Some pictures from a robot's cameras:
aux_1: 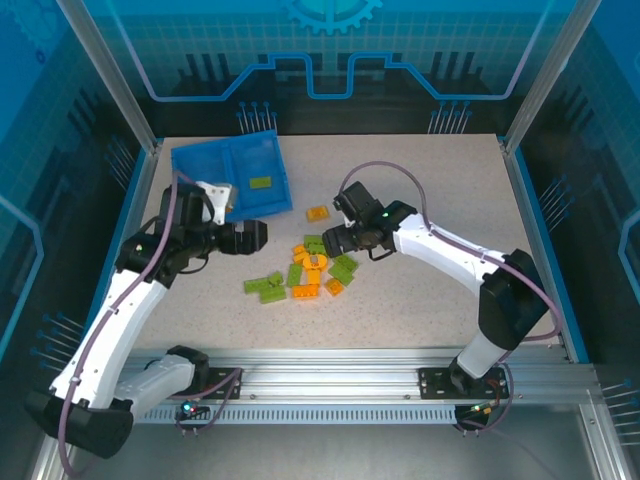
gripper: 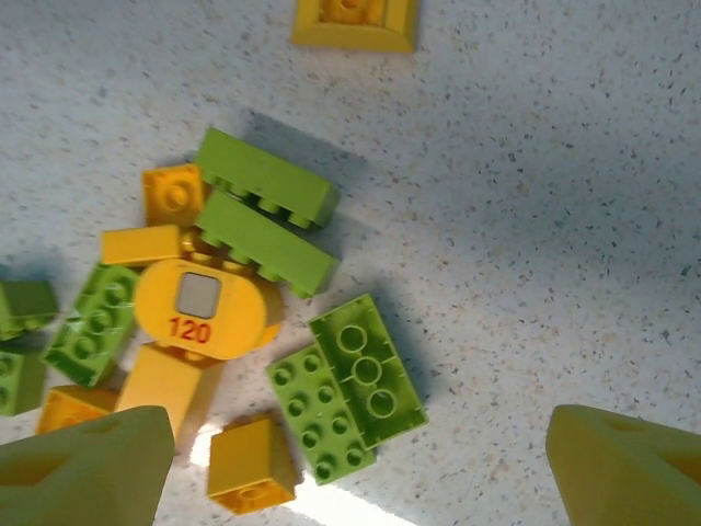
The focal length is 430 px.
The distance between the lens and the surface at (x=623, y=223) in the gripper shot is 8.1 inches.
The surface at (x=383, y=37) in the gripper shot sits 8.1 inches from the camera.
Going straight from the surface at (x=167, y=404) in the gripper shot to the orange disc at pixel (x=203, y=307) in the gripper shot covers 1.8 inches.
